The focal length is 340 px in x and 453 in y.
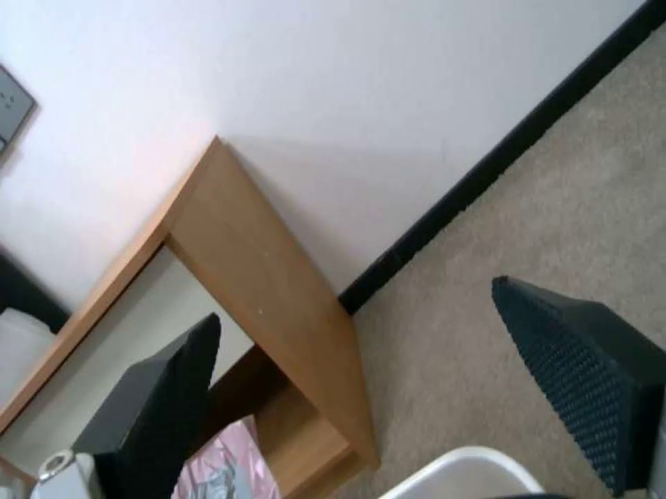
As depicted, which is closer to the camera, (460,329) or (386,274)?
(460,329)

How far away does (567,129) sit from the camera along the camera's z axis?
674mm

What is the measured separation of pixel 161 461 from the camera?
93 millimetres

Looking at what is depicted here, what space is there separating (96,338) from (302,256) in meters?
0.414

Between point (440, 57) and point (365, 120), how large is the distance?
0.555ft

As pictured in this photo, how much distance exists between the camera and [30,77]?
0.595 metres

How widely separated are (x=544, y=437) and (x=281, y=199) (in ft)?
1.822

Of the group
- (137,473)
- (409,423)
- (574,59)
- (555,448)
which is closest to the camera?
(137,473)

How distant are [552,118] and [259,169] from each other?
626 mm

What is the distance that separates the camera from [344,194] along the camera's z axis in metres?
0.741

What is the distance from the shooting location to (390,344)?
0.717m

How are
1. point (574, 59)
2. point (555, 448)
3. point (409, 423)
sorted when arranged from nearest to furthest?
point (555, 448)
point (409, 423)
point (574, 59)

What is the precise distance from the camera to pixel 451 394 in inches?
21.78

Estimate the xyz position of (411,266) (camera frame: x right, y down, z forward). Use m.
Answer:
(0.182, 0.027, 0.799)

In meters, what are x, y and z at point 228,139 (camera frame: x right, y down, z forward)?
(-0.212, -0.167, 0.670)

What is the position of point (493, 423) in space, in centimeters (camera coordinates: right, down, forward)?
(22.8, 18.6, 48.3)

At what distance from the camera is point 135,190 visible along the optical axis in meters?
0.686

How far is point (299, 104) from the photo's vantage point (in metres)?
0.659

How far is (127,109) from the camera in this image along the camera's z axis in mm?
630

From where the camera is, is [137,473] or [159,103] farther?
[159,103]

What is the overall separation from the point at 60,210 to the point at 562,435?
92.2 centimetres

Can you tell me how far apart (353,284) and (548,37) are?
1.838 feet

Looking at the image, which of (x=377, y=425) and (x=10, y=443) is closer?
(x=10, y=443)
